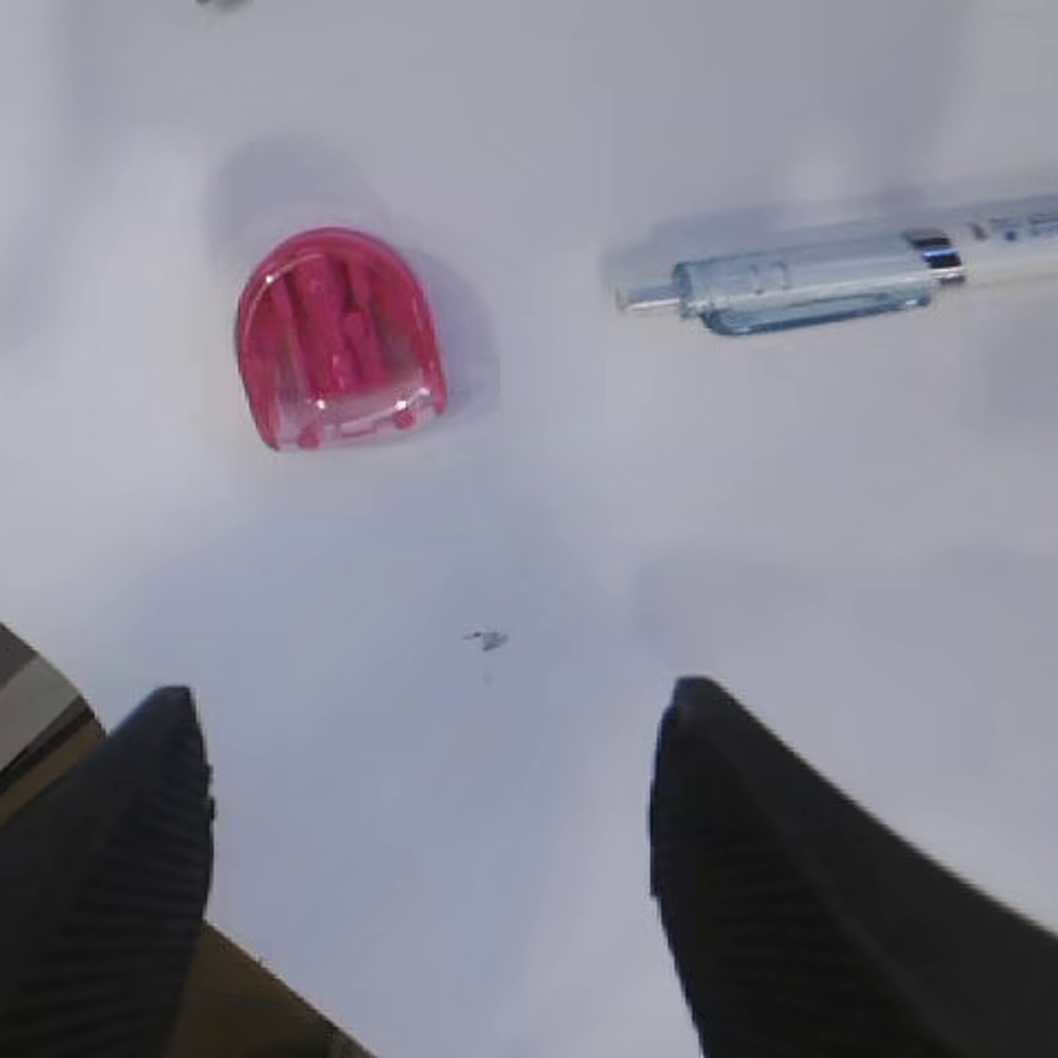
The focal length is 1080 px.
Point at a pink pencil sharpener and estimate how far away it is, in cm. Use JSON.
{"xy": [338, 353], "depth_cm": 19.8}
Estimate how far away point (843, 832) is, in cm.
8.6
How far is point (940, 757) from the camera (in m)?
0.24
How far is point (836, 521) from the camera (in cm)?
22.6
